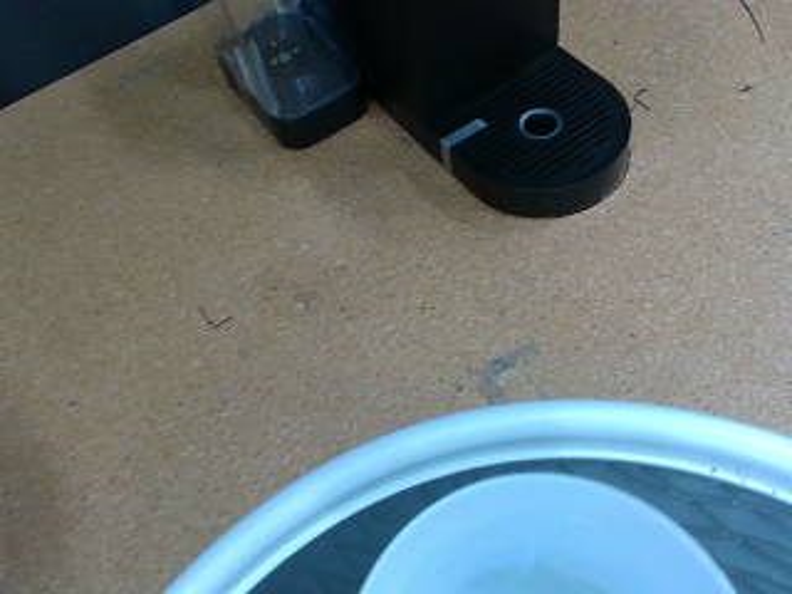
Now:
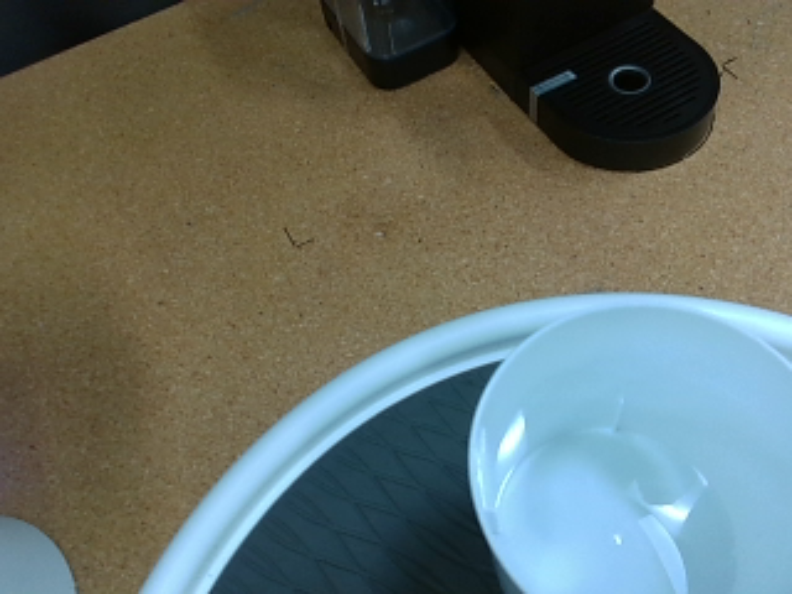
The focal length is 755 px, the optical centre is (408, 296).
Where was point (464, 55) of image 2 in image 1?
[373, 107]
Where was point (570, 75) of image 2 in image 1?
[480, 124]
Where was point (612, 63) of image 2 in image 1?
[521, 107]
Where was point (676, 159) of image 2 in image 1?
[595, 201]
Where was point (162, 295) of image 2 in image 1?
[73, 394]
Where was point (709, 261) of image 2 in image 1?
[638, 305]
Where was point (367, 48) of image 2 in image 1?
[271, 108]
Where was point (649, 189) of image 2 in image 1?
[571, 234]
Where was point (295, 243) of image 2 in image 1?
[212, 324]
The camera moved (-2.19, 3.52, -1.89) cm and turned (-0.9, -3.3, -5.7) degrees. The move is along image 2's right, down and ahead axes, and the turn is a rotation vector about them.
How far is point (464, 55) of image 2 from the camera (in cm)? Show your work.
In image 1: (373, 107)
Lens distortion: small
Corrected for the turn = (373, 107) rotated by (0.9, 3.3, 5.7) degrees = (436, 94)
Parallax in y = 94 - 55 = 39 px
Pixels from centre = 94 - 296 = -202 px
Depth = (focal length * move down - pixels from centre * move ahead) / parallax = (755 * 3.52 - (-202) * (-1.89)) / 39 = (2657.6 - 381.78) / 39 = 2275.82 / 39 = 58.4 cm
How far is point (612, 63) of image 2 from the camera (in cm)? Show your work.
In image 1: (521, 107)
Lens distortion: small
Corrected for the turn = (521, 107) rotated by (0.9, 3.3, 5.7) degrees = (586, 107)
Parallax in y = 107 - 63 = 44 px
Pixels from centre = 107 - 296 = -189 px
Depth = (focal length * move down - pixels from centre * move ahead) / parallax = (755 * 3.52 - (-189) * (-1.89)) / 44 = (2657.6 - 357.21) / 44 = 2300.39 / 44 = 52.3 cm
